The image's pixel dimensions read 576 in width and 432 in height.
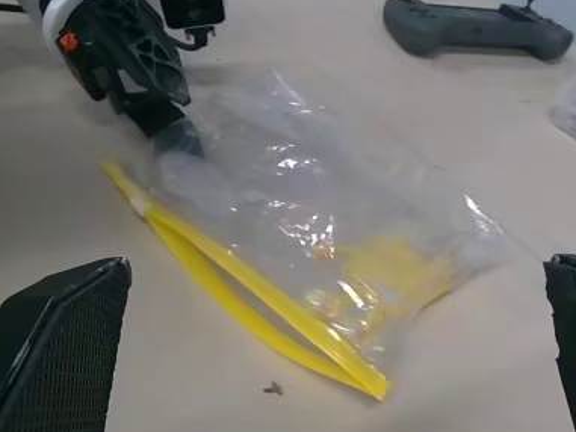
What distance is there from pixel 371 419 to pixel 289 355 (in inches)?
1.81

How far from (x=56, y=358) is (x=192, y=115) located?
35.6cm

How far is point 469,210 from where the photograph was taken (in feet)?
1.296

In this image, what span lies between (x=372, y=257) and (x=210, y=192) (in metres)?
0.103

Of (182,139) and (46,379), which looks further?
(182,139)

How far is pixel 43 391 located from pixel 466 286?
302mm

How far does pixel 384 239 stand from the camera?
0.353m

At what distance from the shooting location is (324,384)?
274 millimetres

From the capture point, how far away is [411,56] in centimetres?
58.9

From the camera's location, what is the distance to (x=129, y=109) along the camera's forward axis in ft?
1.181

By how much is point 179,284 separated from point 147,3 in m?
0.173

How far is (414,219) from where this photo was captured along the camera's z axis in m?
0.373

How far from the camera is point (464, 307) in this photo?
1.070 ft

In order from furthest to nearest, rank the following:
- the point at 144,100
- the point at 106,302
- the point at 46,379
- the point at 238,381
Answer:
the point at 144,100 > the point at 238,381 > the point at 106,302 > the point at 46,379

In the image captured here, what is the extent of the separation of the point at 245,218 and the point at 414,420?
0.145m

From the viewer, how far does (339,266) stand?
13.00 inches

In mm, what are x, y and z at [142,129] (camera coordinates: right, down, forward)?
(-90, -53, 366)

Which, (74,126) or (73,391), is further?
(74,126)

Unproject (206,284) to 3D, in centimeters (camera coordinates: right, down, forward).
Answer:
(-4.1, 3.5, 30.1)

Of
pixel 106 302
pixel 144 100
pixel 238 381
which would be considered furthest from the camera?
pixel 144 100

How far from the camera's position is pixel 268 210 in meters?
0.354

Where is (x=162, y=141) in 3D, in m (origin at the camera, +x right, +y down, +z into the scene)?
(-0.078, -0.046, 0.367)

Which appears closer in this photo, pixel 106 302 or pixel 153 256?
pixel 106 302
